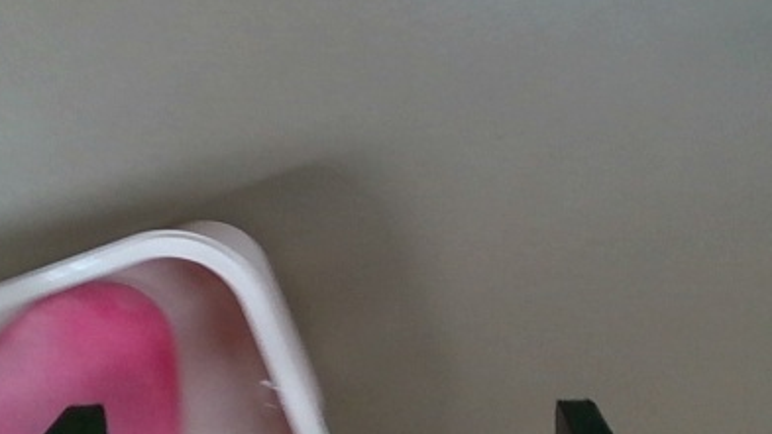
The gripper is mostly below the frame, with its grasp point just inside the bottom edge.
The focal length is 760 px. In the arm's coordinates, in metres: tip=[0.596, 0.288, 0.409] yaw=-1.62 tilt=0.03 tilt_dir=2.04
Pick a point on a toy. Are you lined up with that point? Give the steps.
Toy: at (93, 342)
Spot straight below the gripper: (377, 146)
Gap right in the image ≈ -0.178 m
Gap up in the image ≈ -0.106 m
Image right, in the arm's axes = (cos(yaw), sin(yaw)) = (cos(-1.62), sin(-1.62)) = (-0.049, -0.999)
Image up, in the arm's axes = (-sin(yaw), cos(yaw)) = (0.999, -0.049)
Move = gap right × image right + gap up × image up = -0.178 × (-0.049, -0.999) + (-0.106) × (0.999, -0.049) = (-0.097, 0.183) m
Target = tip + move = (0.596, 0.288) + (-0.097, 0.183) = (0.499, 0.471) m
Length of the move = √((-0.097)² + 0.183²) = 0.207 m
Lined up (within 0.02 m)? 0.207 ≥ 0.02, so no
